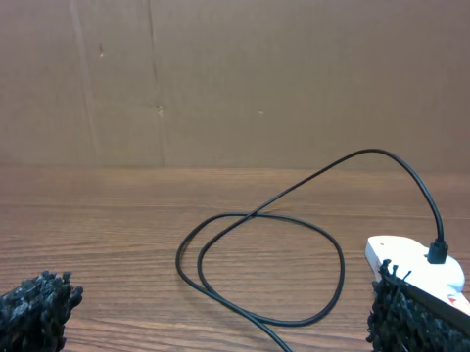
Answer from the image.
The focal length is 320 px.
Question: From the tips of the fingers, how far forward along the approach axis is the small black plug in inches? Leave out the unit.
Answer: 6.3

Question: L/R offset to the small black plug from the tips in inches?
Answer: right 7.6

